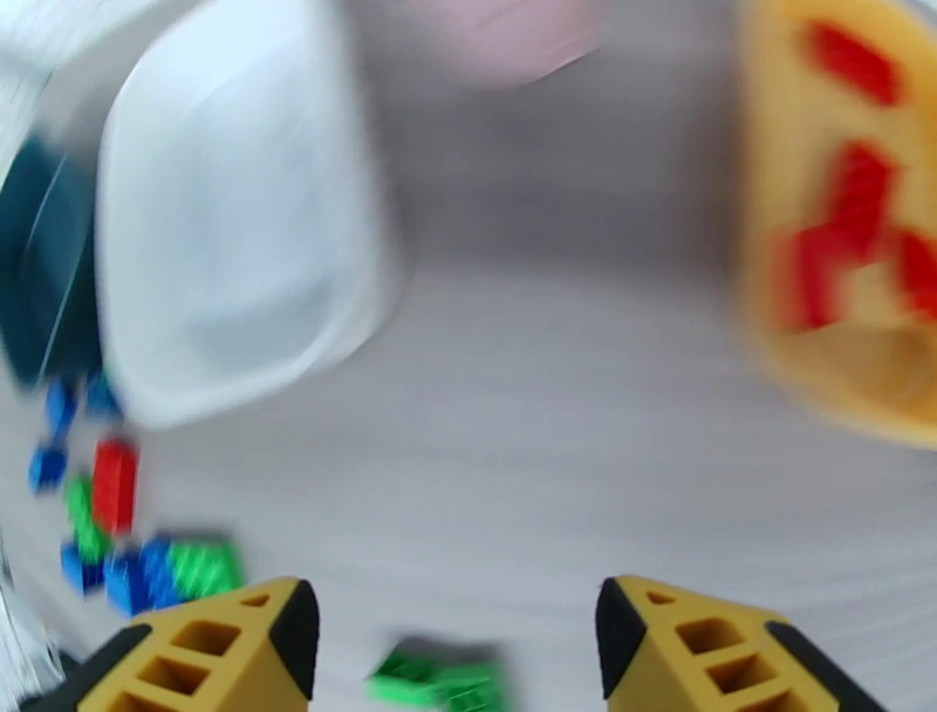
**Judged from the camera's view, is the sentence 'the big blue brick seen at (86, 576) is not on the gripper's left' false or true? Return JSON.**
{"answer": "false"}

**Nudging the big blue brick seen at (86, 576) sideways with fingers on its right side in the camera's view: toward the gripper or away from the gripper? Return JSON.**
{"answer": "away from the gripper"}

